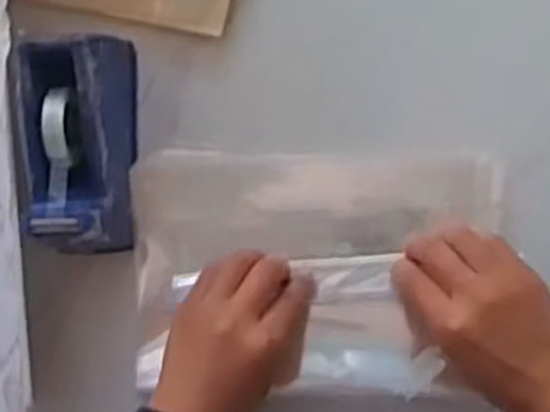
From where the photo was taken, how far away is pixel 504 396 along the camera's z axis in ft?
1.71

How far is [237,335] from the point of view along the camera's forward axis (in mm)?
527

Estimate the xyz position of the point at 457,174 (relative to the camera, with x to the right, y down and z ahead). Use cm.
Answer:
(12.2, -2.0, 60.3)

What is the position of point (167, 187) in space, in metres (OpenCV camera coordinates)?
(-0.071, -0.011, 0.612)

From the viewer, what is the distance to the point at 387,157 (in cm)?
61.3

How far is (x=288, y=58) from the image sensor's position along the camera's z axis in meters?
0.63

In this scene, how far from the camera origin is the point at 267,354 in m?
0.53

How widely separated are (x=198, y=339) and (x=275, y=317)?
0.05m

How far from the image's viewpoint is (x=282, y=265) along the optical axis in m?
0.57

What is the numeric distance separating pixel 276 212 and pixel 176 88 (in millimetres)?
109

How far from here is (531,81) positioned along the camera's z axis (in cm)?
61.1

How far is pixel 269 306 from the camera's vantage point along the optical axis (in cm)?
55.1

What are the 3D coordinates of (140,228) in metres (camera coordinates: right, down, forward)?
(-0.089, 0.016, 0.611)

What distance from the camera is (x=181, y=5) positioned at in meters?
0.62
